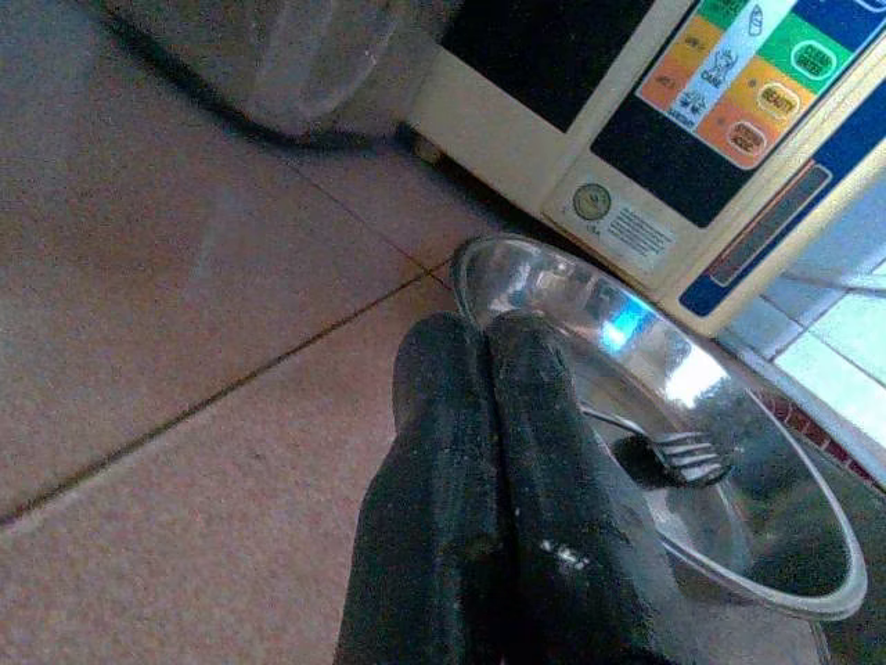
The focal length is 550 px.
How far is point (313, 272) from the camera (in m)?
0.189
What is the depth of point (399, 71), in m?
0.253
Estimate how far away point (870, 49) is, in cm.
23.2
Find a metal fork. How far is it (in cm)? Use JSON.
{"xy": [687, 456], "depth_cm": 21.3}
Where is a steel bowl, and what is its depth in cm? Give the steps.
Position in the image: (767, 532)
Edges: (506, 235), (838, 619)
Apparent size = √((838 - 506)² + (619 - 235)²) = 508 px
Actual size ≈ 16.6 cm
Distance = focal length × actual size / apparent size = 550 × 16.6 / 508 = 18.0 cm
